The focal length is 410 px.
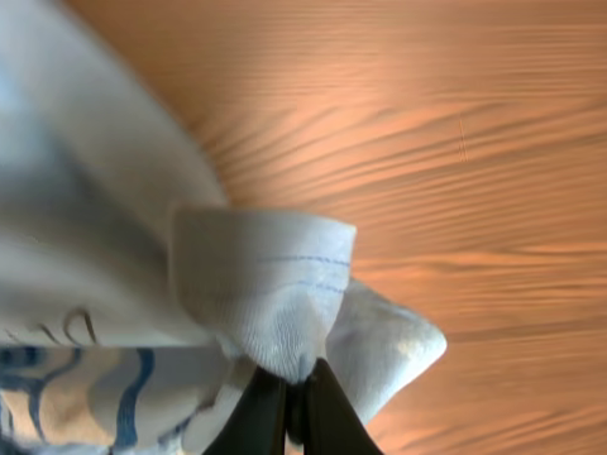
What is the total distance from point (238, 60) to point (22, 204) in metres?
0.175

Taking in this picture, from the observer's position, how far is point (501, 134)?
0.330m

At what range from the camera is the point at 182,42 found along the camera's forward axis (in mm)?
286

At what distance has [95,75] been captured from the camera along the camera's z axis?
0.263 m

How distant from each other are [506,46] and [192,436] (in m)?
0.366

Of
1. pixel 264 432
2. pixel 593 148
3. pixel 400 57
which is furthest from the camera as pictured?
pixel 593 148

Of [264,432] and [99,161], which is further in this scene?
[99,161]

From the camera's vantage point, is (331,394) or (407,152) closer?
(331,394)

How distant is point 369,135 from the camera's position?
0.316 metres

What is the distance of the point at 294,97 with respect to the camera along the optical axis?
0.303 m

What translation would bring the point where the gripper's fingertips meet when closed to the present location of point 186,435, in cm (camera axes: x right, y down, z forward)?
(-7.6, 10.5, 17.6)

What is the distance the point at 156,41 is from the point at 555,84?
0.308m

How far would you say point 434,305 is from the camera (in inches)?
13.82

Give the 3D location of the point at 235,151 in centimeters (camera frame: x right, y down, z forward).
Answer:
(-5.0, -5.7, 30.5)

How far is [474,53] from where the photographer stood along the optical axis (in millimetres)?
315

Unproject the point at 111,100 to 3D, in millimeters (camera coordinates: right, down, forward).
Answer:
(-126, -84, 267)

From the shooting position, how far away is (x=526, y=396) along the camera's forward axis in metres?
0.382

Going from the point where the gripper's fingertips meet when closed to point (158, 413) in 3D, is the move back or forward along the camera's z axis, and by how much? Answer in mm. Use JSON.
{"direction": "forward", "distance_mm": 180}

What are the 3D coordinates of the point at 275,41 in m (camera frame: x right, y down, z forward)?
(-0.021, -0.134, 0.294)

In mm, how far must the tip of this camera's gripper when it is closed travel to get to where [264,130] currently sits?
237

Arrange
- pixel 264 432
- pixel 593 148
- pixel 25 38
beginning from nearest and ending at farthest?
pixel 264 432 → pixel 25 38 → pixel 593 148

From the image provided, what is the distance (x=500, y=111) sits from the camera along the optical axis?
32.6cm

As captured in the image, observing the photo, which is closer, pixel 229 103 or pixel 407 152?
pixel 229 103

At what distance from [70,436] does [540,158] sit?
40.8 cm

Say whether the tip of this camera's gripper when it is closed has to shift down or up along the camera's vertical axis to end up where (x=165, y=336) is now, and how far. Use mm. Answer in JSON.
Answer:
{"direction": "down", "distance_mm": 45}

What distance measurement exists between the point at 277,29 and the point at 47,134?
0.564 ft

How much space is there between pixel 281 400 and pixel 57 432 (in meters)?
0.275
